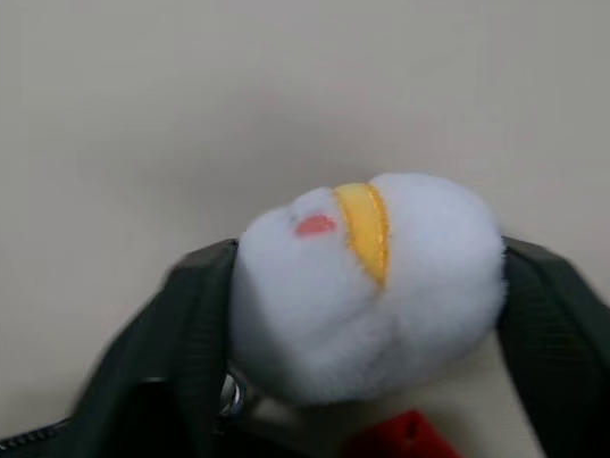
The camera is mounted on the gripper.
Check whether the distance from the camera to the spot at pixel (282, 356) is below 41 mm. Return a boolean.
=> false
Check whether the distance from the camera to the spot at pixel (237, 381) is below 50 mm. Return a boolean.
=> false
Check whether the distance from the camera to the spot at pixel (422, 241) is below 51 mm. Return a boolean.
=> false
Check whether the distance from the camera to the spot at pixel (602, 323) is below 34 mm. Return a boolean.
=> false
Check whether the distance from the camera to the spot at pixel (501, 264) is below 34 mm. Return a boolean.
=> false
